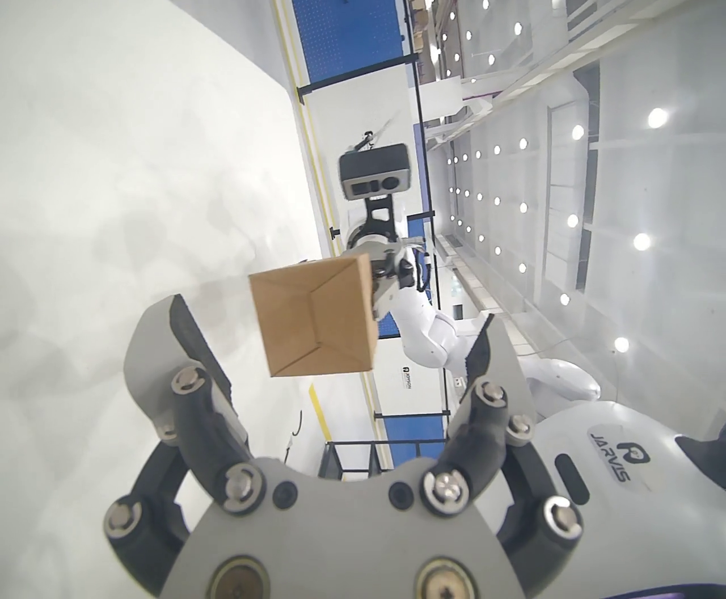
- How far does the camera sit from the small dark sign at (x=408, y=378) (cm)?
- About 377.0 centimetres from the camera.
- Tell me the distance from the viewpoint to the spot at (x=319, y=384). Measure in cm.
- About 218.0 centimetres from the camera.
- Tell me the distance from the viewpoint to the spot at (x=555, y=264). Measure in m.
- I'd say 4.984 metres.
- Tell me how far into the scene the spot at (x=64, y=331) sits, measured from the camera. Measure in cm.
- I'd say 15.8 centimetres.
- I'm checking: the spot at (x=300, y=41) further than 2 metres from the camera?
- yes
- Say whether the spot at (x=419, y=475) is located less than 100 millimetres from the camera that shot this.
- yes
